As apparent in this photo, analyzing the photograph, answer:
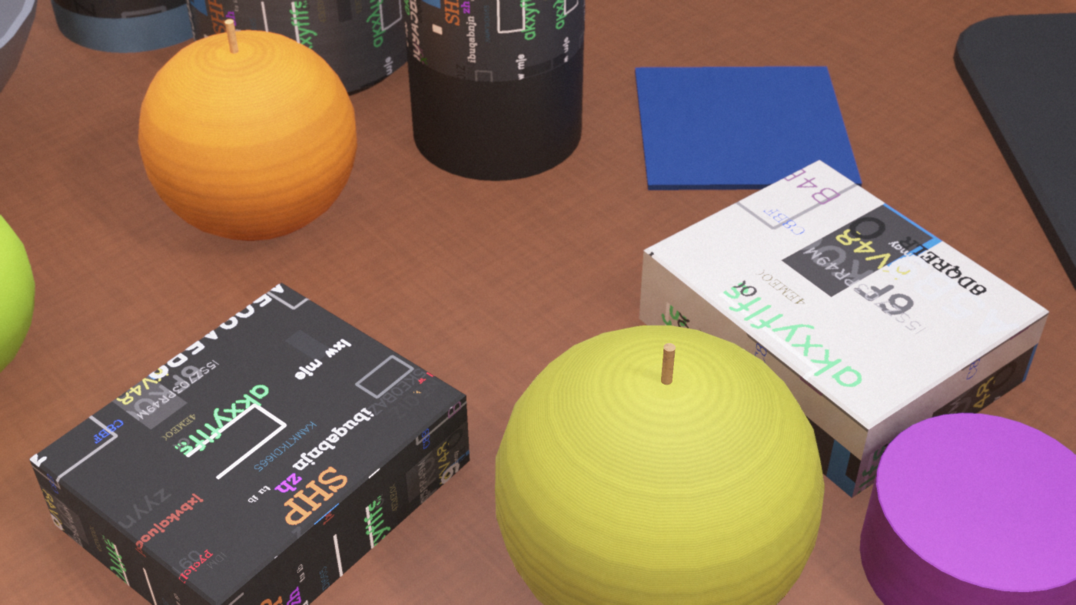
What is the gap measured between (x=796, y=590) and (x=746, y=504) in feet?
0.215

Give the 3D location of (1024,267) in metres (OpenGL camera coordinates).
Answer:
(0.153, 0.011, -0.427)

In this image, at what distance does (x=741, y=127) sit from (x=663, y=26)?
0.246 feet

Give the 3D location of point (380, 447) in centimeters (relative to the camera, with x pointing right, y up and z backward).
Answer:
(-3.9, -3.6, -33.5)

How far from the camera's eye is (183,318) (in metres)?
0.410

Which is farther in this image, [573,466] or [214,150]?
[214,150]

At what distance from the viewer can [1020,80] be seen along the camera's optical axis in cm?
48.6

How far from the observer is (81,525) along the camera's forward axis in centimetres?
33.6

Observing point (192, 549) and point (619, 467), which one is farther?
point (192, 549)

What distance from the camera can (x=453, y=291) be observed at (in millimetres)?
419

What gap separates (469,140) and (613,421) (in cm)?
18.5

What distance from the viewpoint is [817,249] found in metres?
0.389

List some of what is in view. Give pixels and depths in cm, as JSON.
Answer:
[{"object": "box", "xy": [846, 312], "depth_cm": 36.9}]

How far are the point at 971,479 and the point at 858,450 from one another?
0.029 meters

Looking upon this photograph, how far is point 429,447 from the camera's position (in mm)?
346

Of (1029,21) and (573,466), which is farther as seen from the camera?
(1029,21)

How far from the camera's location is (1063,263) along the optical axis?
1.388ft

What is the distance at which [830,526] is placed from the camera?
1.154ft
